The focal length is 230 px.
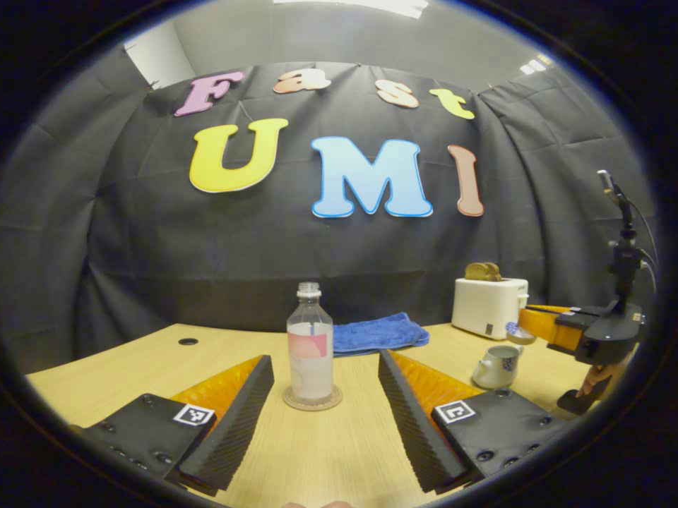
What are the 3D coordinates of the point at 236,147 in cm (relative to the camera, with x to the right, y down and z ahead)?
(-35.1, -43.1, 65.6)

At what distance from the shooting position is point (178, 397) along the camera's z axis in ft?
0.22

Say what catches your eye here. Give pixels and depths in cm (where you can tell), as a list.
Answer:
- round brown coaster (311, 401): 28.1 cm
- folded blue towel (381, 332): 57.2 cm
- light wooden table (319, 458)
- pink label (310, 343): 28.0 cm

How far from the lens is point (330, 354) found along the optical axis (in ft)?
0.97

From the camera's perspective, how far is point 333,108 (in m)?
0.70

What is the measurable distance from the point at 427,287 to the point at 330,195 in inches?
17.71

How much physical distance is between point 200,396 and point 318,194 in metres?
0.65

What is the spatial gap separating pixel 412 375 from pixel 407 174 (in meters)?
0.72

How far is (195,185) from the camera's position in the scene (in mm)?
618

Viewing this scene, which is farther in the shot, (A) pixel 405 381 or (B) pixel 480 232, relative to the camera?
(B) pixel 480 232

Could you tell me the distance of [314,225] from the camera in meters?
0.65

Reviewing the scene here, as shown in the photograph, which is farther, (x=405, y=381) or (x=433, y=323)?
(x=433, y=323)

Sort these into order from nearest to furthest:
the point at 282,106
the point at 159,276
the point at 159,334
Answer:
the point at 159,334 < the point at 159,276 < the point at 282,106

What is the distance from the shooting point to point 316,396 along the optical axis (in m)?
0.28

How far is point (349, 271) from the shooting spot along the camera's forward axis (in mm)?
658

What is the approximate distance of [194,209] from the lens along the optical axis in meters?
0.62

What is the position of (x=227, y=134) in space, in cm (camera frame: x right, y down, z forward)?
(-39.9, -51.0, 65.2)

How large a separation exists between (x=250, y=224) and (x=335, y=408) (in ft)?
1.93
